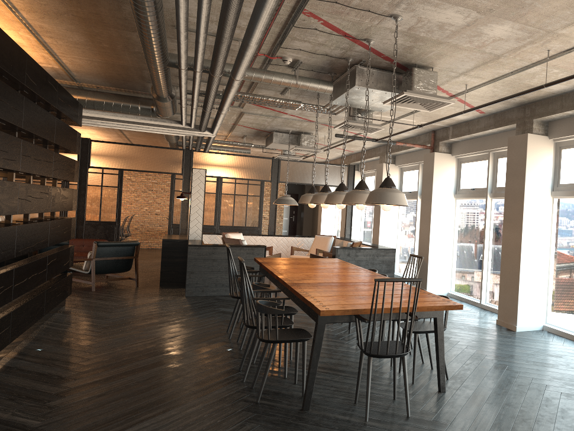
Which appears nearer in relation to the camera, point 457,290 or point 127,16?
point 127,16

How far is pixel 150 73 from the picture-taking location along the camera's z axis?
5883mm

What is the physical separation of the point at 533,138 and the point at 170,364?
492cm

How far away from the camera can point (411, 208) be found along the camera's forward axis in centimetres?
1090

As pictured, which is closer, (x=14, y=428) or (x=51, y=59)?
(x=14, y=428)

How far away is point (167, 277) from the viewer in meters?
9.76

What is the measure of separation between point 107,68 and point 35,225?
2.25 metres

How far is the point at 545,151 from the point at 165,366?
5075mm

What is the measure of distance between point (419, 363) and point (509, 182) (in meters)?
3.02

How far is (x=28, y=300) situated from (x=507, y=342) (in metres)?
5.09

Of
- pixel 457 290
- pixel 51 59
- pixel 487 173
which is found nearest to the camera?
pixel 51 59

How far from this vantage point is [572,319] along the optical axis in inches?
222

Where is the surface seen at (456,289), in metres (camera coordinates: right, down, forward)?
(3.05, 1.38, 8.68)

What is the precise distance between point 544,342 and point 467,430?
2.85 m

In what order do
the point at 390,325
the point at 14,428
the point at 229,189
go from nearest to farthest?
the point at 390,325 < the point at 14,428 < the point at 229,189

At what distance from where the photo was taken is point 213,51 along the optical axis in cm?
442

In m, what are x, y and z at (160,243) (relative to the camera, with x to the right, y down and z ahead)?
(-3.74, 0.86, 17.38)

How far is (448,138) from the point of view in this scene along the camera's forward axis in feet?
27.6

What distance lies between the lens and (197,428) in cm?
359

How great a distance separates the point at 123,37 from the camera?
5.64 meters

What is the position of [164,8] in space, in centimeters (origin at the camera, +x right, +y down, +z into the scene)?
(-97, -173, 464)

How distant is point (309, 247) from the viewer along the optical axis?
12503 millimetres

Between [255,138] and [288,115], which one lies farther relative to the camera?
[255,138]
